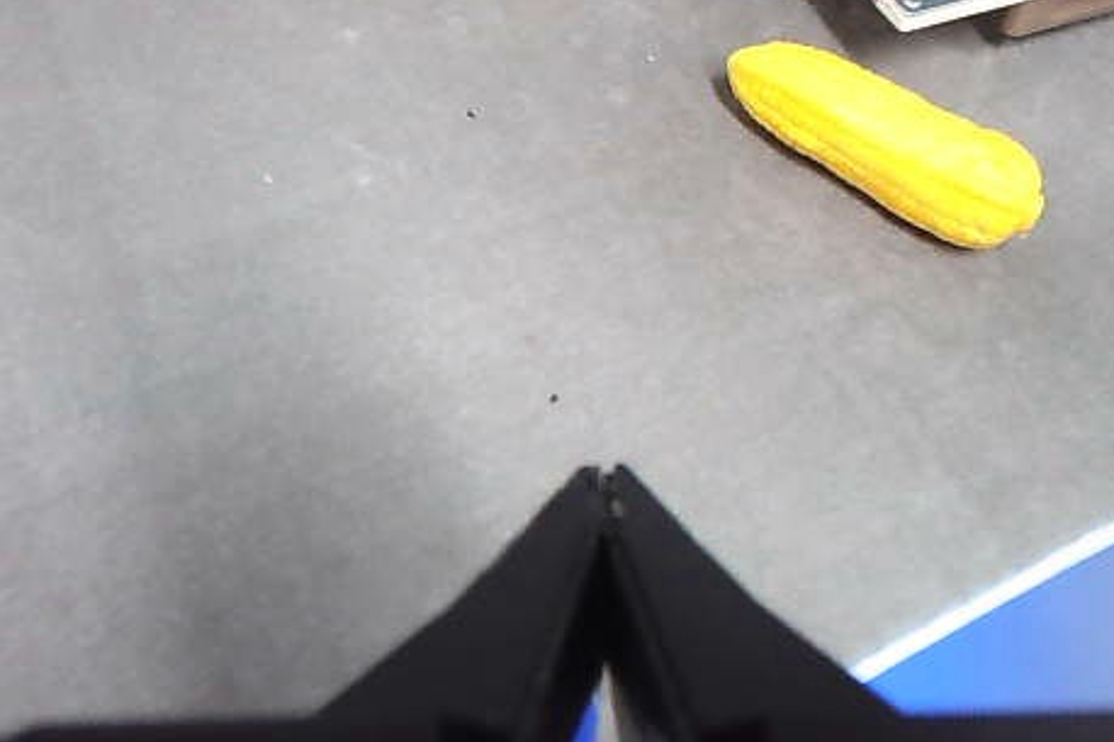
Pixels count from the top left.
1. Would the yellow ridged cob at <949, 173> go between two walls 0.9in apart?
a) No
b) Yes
a
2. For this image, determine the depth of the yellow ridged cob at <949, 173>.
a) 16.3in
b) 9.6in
a
